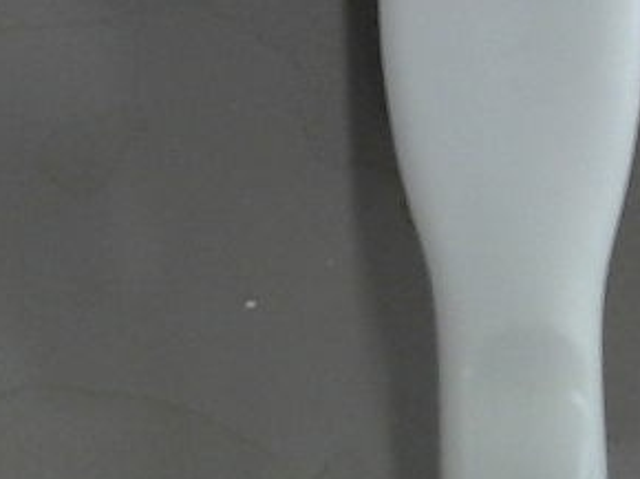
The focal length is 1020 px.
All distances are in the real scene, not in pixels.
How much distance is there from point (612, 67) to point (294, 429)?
0.314 feet

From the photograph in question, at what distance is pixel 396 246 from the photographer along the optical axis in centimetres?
20.1

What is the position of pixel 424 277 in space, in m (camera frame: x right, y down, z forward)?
(0.021, 0.007, 0.202)

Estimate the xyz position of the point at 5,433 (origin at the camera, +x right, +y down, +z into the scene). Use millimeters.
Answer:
(-62, 38, 212)

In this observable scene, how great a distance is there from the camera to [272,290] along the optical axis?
203mm

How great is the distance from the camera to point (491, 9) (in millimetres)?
167

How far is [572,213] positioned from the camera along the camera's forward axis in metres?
0.173

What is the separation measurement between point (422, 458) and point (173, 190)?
0.074 m

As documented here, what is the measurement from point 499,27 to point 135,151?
0.244 ft

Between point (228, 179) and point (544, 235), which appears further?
point (228, 179)

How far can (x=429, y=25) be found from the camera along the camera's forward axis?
0.561 ft

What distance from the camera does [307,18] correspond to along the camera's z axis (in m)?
0.191

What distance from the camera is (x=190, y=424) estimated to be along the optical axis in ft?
0.690

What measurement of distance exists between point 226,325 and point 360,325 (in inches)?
1.04

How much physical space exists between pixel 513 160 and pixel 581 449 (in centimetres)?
5.3

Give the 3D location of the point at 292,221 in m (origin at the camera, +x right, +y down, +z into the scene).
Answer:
(-0.005, -0.004, 0.200)

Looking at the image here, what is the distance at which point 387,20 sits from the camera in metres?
0.176

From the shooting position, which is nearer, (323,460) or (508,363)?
(508,363)

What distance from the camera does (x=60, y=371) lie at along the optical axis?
8.22 inches

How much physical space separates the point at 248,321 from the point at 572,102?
78mm

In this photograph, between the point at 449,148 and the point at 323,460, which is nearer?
the point at 449,148
